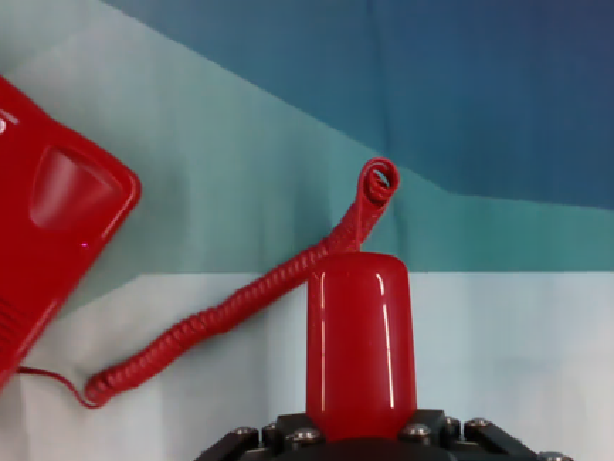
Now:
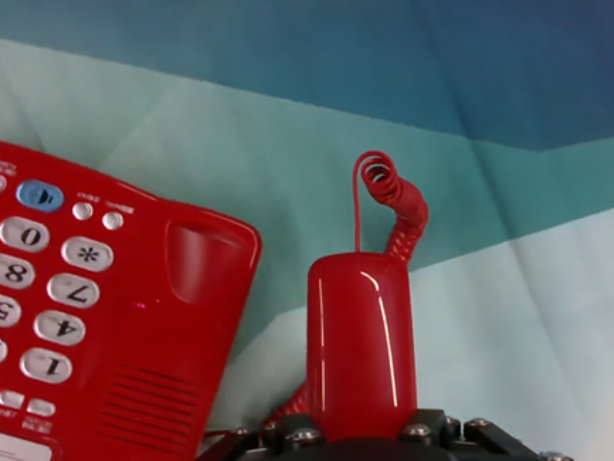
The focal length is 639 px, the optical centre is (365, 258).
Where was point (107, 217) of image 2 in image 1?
out of view
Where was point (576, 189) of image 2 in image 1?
[481, 241]
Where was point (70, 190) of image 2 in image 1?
out of view
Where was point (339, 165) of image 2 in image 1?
[249, 144]
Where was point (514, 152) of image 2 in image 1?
[428, 185]
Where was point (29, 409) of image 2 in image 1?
out of view
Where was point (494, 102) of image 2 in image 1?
[422, 129]
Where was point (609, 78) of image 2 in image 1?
[545, 140]
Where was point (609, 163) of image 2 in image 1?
[522, 225]
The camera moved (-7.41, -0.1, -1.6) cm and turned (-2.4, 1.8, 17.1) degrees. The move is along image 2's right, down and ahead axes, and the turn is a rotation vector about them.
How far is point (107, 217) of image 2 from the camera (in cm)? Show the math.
Match in image 1: out of view, so can't triangulate
Depth ≈ 30.9 cm
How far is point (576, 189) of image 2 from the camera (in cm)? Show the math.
Match in image 1: (481, 241)
Lens distortion: small
Corrected for the turn = (481, 241) rotated by (2.4, -1.8, -17.1) degrees = (447, 184)
Shift in x = 447 - 576 = -129 px
Pixels from centre = 447 - 365 = 82 px
Depth = (focal length * move right - pixels from centre * move ahead) / shift = (639 * (-7.41) - 82 * (-1.6)) / (-129) = (-4734.99 - (-131.2)) / (-129) = -4603.79 / (-129) = 35.7 cm
